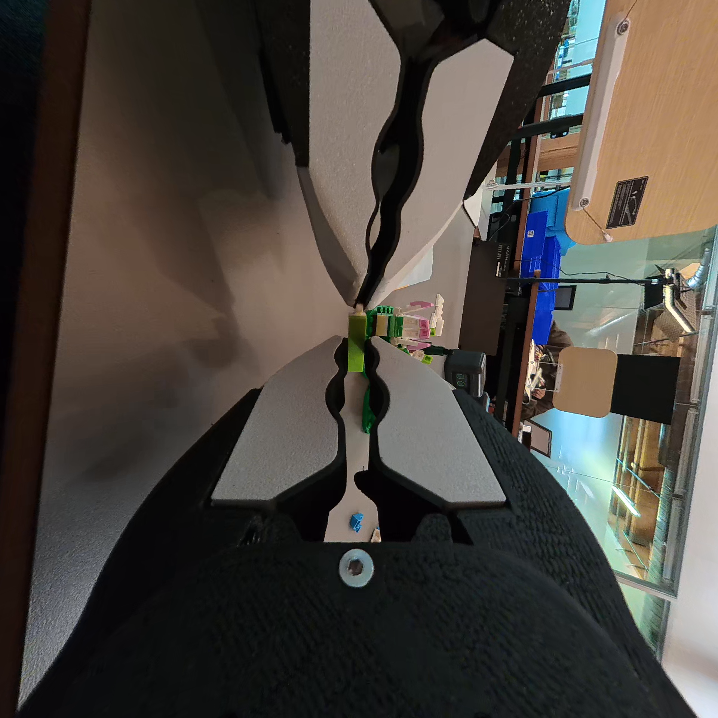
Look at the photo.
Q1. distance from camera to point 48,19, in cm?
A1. 7.4 cm

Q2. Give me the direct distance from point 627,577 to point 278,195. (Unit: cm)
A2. 468.3 cm

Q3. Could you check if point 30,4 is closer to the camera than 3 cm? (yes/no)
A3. no

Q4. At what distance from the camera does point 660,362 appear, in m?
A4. 1.303 m

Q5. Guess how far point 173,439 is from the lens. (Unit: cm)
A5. 11.3 cm

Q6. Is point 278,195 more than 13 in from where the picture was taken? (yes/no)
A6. no

